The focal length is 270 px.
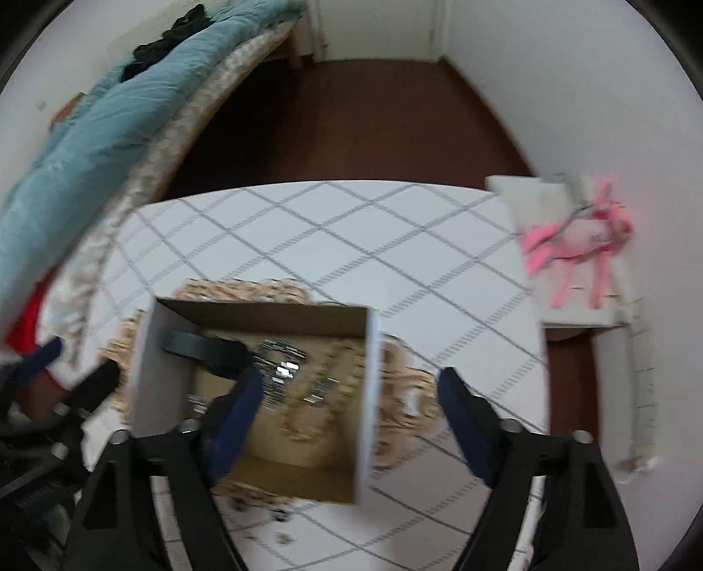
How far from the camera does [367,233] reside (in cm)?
26.5

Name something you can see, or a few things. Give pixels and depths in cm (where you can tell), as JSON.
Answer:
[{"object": "black band", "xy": [207, 347]}, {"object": "open cardboard box", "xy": [369, 395], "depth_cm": 14.2}, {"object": "pink plush toy", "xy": [576, 246], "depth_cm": 47.6}, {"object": "beige bead bracelet", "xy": [321, 395]}, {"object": "silver link bracelet", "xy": [281, 365]}]

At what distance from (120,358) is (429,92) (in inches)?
66.62

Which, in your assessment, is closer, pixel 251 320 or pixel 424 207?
pixel 251 320

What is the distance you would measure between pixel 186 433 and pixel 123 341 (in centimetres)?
27.7

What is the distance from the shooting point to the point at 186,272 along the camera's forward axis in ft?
0.868

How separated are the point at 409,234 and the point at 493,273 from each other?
0.094m

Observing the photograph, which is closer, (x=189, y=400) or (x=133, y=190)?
(x=189, y=400)

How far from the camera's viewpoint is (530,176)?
0.807 m

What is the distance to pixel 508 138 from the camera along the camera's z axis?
2.948 ft

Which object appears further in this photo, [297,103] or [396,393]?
[297,103]

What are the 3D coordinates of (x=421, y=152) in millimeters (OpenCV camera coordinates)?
(285, -582, 935)

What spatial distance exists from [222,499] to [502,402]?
0.872 ft

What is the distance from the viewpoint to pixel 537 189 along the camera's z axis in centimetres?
55.5

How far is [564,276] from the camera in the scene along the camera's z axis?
0.501 metres

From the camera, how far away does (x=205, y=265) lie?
0.871 ft

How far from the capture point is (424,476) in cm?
18.0

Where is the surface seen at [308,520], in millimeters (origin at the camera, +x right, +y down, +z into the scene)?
(-34, 186, 170)
